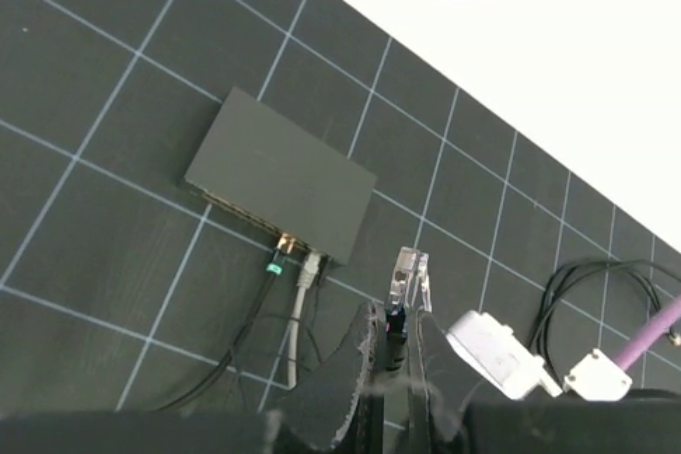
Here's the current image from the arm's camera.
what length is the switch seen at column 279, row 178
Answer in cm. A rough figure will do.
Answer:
16 centimetres
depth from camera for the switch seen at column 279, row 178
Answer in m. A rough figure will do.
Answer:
0.48 metres
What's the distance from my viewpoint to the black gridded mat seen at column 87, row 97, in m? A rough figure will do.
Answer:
0.43 metres
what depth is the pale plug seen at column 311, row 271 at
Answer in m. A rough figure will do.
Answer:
0.49 metres
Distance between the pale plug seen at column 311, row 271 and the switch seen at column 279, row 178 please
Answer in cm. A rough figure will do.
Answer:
9 centimetres
